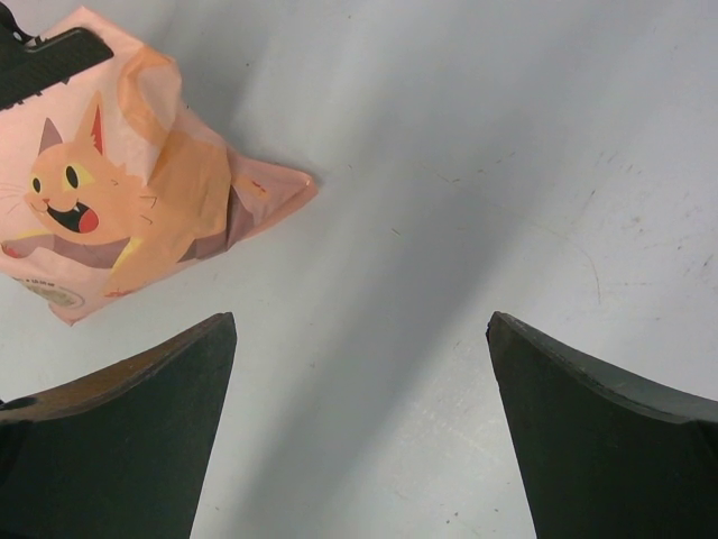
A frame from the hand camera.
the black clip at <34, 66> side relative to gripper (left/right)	left
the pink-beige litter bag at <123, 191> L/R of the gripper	left
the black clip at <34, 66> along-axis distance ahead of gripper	15 cm
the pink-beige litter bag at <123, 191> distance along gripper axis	12 cm
